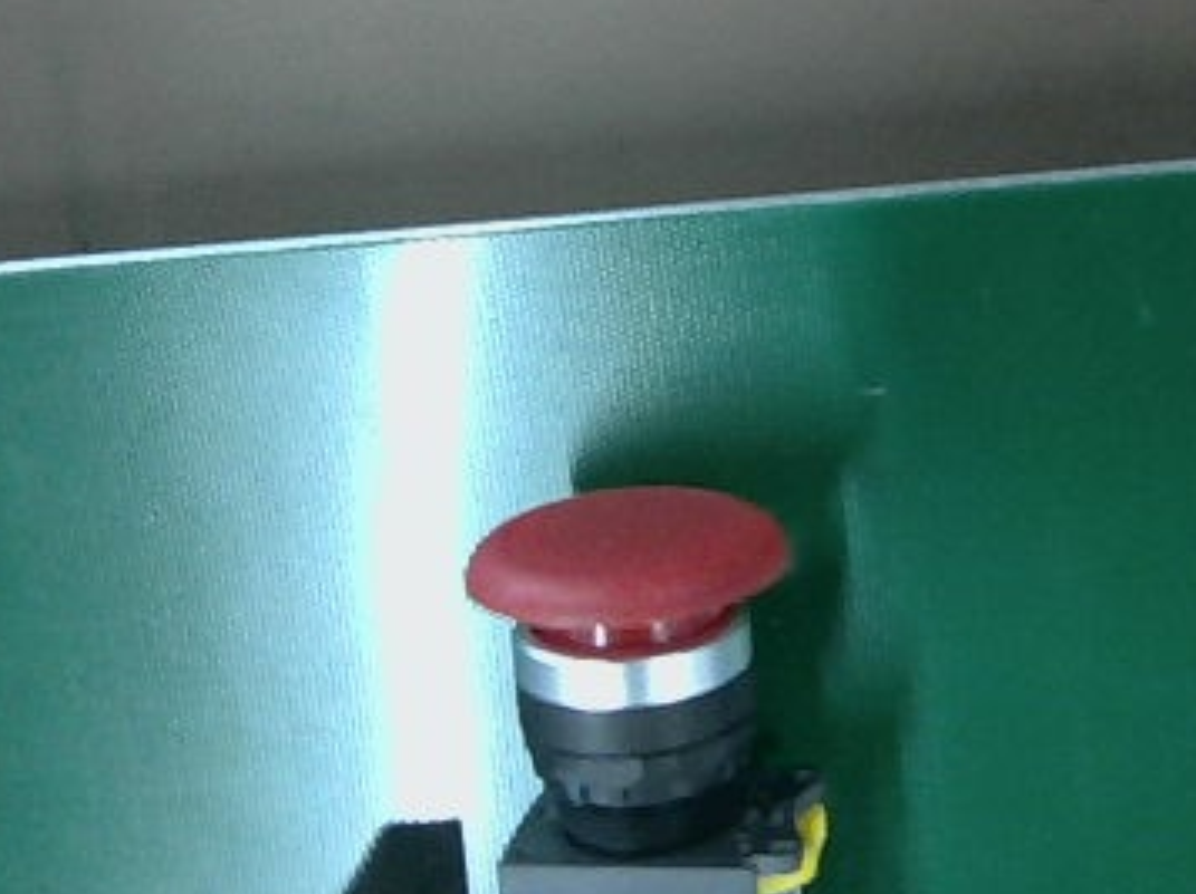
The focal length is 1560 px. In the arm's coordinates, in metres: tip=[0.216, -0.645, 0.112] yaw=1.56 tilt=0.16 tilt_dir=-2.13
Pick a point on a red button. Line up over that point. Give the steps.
Red button: pixel (658, 564)
Going straight down, the gripper lands at: (956, 713)
Error right in the image ~ -0.033 m
Error up in the image ~ 0.025 m
Image right, in the arm's axes = (cos(yaw), sin(yaw)) = (cos(1.56), sin(1.56)) = (0.011, 1.000)
Image up, in the arm's axes = (-sin(yaw), cos(yaw)) = (-1.000, 0.011)
Move = error right * image right + error up * image up = -0.033 * (0.011, 1.000) + 0.025 * (-1.000, 0.011) = (-0.025, -0.033) m
Goal = tip + move = (0.216, -0.645) + (-0.025, -0.033) = (0.191, -0.678) m
Length of the move = sqrt((-0.025)**2 + (-0.033)**2) = 0.041 m
Lined up before the move (within 0.02 m)? 0.041 >= 0.02, so no
